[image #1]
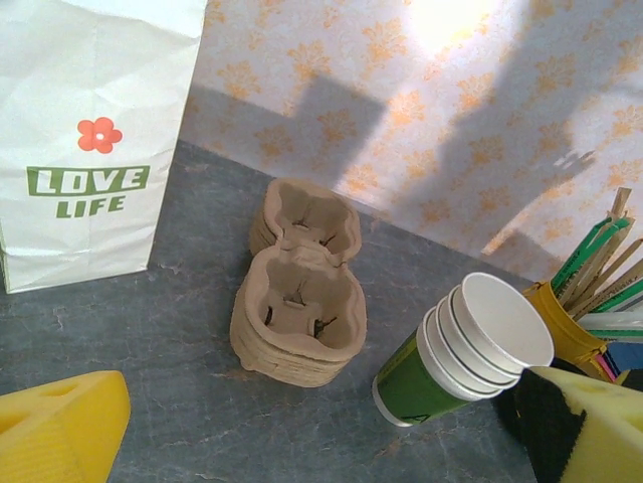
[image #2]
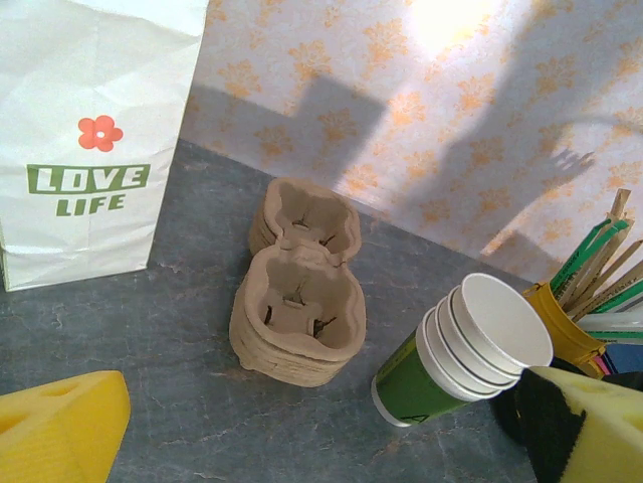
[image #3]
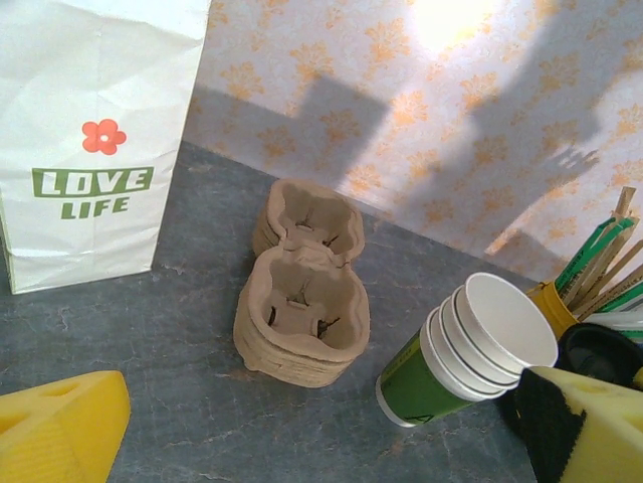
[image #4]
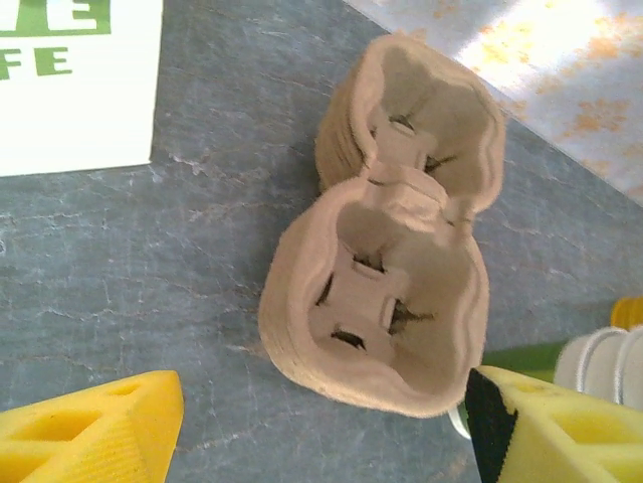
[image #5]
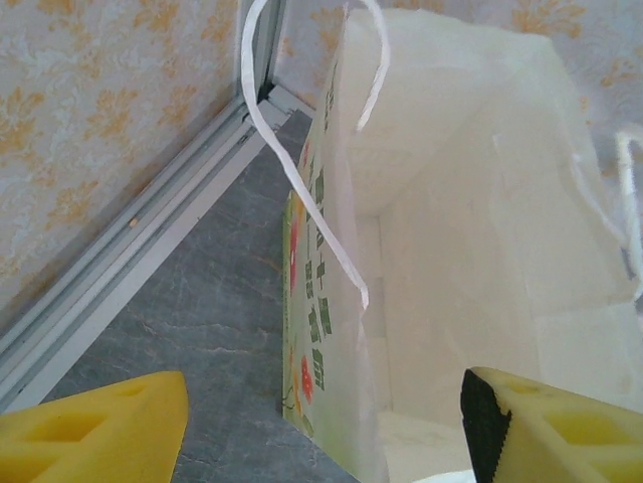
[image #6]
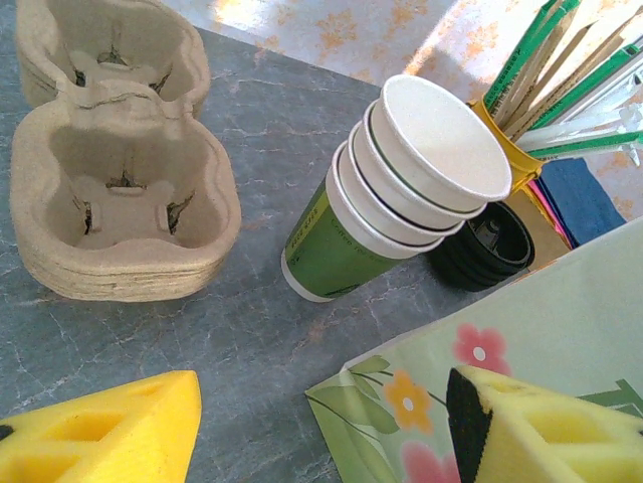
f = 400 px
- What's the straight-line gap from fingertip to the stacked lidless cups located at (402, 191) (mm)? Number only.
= 127
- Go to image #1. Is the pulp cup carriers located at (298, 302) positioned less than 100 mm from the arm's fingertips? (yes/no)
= No.
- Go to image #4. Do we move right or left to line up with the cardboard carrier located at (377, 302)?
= right
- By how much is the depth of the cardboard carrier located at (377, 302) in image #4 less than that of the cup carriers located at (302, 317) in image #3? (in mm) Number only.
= 139
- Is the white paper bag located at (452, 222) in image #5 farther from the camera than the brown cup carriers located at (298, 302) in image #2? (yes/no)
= No.
